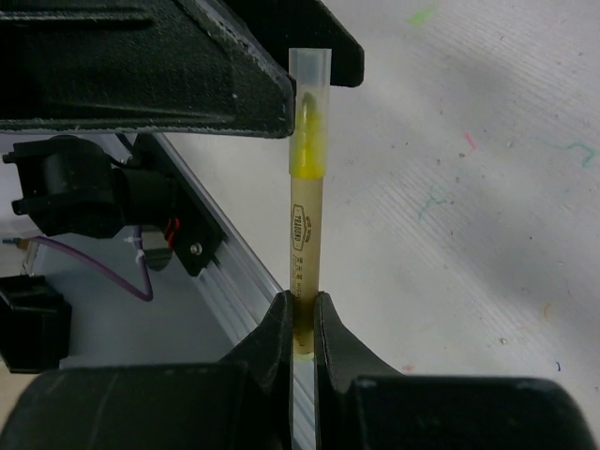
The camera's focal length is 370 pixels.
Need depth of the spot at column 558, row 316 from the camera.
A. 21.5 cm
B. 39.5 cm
A
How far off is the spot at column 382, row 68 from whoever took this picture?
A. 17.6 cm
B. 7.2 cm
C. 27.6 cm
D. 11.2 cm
C
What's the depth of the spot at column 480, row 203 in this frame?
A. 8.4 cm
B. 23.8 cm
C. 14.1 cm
B
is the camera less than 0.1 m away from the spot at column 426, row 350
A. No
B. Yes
A
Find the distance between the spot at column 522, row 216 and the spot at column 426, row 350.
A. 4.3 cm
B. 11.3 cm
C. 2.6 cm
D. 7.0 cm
B
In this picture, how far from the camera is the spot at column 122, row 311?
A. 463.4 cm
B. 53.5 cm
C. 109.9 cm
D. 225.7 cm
B
